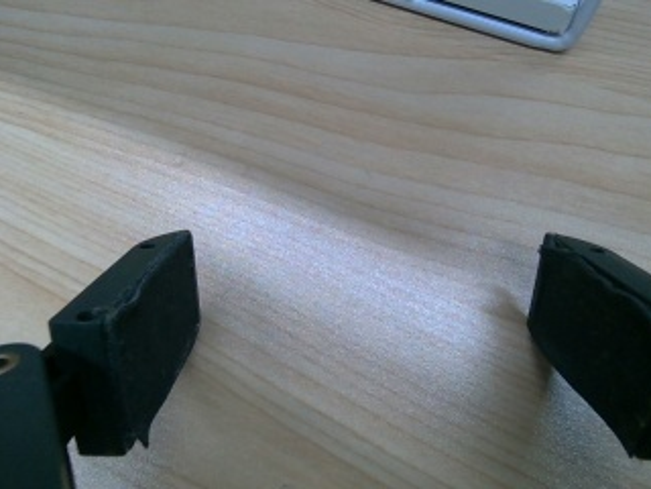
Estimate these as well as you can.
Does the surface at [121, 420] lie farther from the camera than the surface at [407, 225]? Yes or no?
no
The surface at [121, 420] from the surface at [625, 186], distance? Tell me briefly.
About 0.134 metres, straight-line.
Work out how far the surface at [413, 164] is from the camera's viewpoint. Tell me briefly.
Approximately 0.125 metres.
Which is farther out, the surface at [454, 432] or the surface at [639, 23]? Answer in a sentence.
I think the surface at [639, 23].
